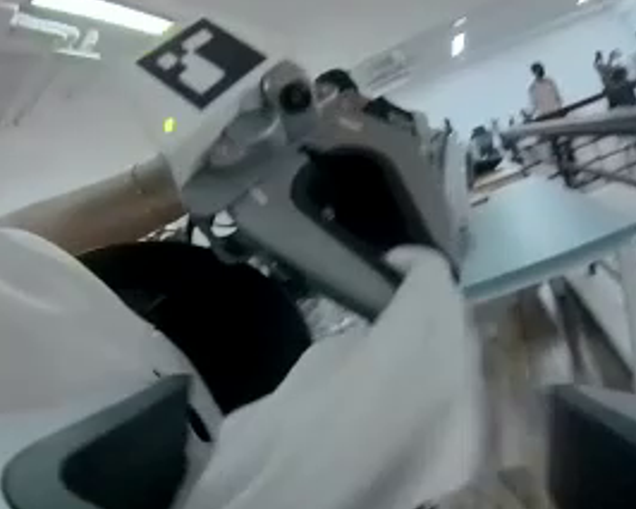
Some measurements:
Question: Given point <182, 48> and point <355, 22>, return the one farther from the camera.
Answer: point <355, 22>

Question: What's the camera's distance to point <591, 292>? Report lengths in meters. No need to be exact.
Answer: 1.7

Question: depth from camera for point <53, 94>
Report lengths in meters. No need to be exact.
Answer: 3.3

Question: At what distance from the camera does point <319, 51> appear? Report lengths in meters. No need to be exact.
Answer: 3.4

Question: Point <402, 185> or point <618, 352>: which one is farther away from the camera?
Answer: point <618, 352>

